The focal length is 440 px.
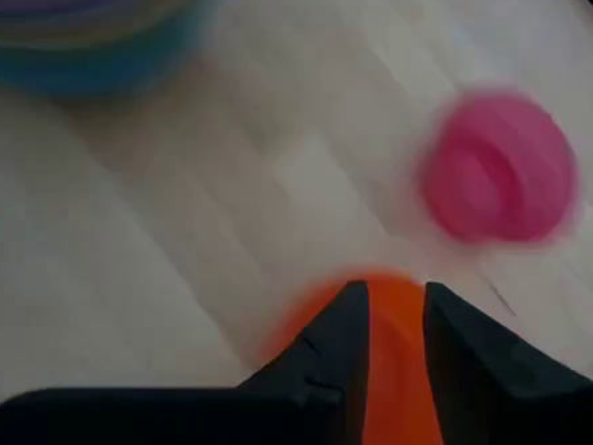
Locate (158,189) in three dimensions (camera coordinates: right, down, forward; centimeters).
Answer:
(-8.5, -2.1, 28.5)

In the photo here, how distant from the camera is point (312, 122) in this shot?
318mm

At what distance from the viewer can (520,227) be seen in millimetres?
315

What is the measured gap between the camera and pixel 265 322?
275mm

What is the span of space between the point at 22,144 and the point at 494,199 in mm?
325

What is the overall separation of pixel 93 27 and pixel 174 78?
0.334ft

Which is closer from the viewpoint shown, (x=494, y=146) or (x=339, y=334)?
(x=339, y=334)

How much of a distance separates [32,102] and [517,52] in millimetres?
384

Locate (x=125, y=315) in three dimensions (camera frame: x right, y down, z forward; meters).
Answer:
(-0.098, 0.054, 0.262)

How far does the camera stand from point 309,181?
12.04 inches

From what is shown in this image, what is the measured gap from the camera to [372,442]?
257mm

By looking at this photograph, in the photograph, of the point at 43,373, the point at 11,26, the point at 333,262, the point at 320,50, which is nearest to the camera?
the point at 11,26

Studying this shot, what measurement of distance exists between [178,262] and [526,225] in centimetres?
25.0

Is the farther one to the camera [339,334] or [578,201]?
[578,201]

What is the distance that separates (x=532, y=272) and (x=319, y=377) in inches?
12.57

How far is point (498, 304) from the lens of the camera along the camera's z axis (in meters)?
0.309

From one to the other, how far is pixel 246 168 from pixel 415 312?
0.489ft

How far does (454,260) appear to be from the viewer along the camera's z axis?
0.311m

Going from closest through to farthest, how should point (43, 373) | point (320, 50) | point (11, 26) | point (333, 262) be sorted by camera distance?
point (11, 26) < point (43, 373) < point (333, 262) < point (320, 50)

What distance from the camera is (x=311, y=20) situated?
34.1 centimetres

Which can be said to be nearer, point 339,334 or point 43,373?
point 339,334

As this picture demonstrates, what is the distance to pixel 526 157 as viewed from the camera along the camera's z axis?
0.329 meters

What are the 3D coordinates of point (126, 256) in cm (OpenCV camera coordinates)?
(-10.0, 2.0, 27.1)
